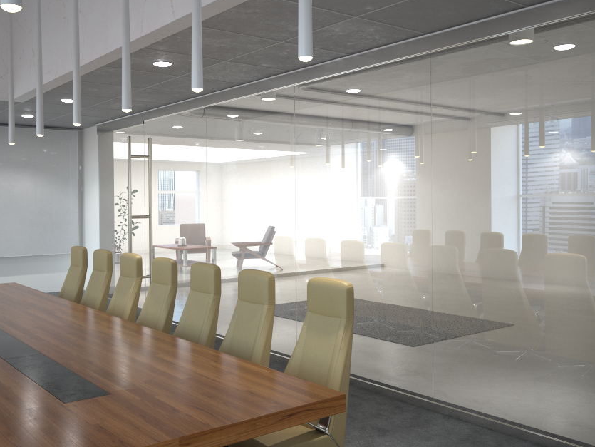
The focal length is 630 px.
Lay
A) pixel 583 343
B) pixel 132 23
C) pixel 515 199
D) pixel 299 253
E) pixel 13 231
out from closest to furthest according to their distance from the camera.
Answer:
pixel 583 343 → pixel 515 199 → pixel 132 23 → pixel 299 253 → pixel 13 231

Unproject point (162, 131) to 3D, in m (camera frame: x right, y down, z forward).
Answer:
(-2.17, -1.47, 10.01)

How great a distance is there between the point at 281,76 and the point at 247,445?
479cm

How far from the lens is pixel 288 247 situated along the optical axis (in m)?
7.60

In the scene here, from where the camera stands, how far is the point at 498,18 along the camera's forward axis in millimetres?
5308

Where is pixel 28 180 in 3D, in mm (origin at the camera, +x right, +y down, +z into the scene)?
(-5196, -839, 12006)

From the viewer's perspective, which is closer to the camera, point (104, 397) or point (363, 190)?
point (104, 397)

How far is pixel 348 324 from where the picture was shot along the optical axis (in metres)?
4.41

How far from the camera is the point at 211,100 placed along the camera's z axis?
28.9 feet

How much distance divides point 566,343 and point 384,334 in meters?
1.89

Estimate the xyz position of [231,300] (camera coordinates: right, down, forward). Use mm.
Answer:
(-902, 1045, 8585)

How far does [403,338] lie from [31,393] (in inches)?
147

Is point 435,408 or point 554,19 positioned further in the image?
point 435,408

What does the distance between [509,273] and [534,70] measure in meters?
1.66

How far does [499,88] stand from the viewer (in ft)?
17.6

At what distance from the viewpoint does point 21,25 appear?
8.57 m

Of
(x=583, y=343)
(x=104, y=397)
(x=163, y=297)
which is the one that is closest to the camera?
(x=104, y=397)

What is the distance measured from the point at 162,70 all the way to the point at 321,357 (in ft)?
14.0

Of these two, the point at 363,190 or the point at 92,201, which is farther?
the point at 92,201

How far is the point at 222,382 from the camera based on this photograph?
374 centimetres

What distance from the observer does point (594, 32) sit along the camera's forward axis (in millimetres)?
4734

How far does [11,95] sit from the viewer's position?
678 centimetres

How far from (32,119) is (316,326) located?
28.4ft
